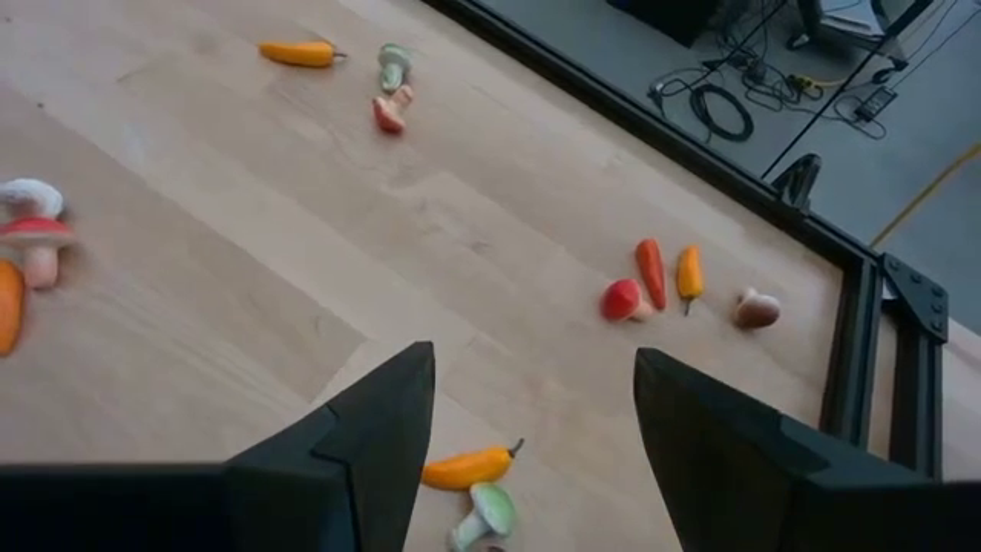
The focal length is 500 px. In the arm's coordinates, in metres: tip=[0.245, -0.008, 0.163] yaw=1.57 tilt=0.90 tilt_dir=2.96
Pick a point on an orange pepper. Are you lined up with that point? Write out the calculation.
Orange pepper: pixel (466, 465)
Where the gripper would land if it went straight down: (441, 477)
Gap right in the picture ≈ 0.012 m
Gap up in the picture ≈ 0.006 m
Picture right, in the arm's axes = (cos(yaw), sin(yaw)) = (cos(1.57), sin(1.57)) = (0.001, 1.000)
Picture up, in the arm's axes = (-sin(yaw), cos(yaw)) = (-1.000, 0.001)
Move = gap right × picture right + gap up × picture up = 0.012 × (0.001, 1.000) + 0.006 × (-1.000, 0.001) = (-0.006, 0.012) m
New position = tip + move = (0.245, -0.008) + (-0.006, 0.012) = (0.239, 0.004) m
Length of the move = √((-0.006)² + 0.012²) = 0.013 m
Lined up (within 0.02 m)? 0.013 < 0.02, so yes
